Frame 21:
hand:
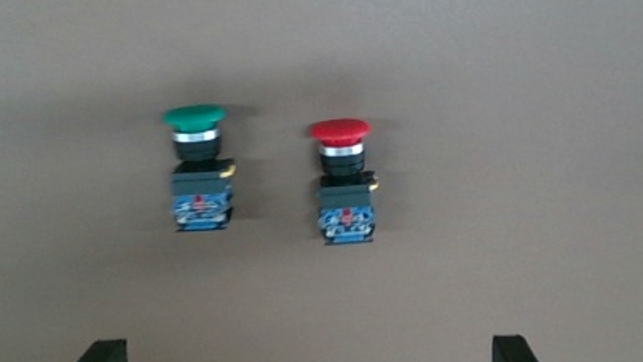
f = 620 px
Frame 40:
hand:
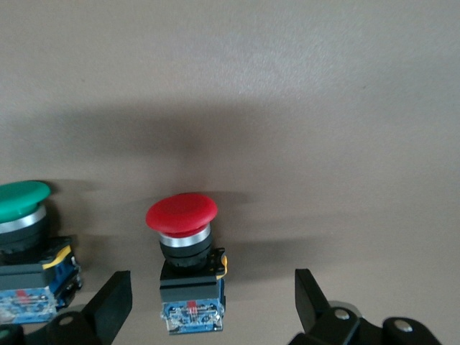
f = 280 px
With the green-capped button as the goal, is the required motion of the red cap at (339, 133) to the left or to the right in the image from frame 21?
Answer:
Left
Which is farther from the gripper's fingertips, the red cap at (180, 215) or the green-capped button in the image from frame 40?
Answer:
The green-capped button
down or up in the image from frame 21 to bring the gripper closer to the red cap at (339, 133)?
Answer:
Up
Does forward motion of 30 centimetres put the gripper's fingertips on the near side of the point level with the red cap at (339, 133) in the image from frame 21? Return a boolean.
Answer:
False
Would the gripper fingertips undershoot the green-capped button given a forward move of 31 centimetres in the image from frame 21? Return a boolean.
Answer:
False
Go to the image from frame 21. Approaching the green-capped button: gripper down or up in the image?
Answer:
Up
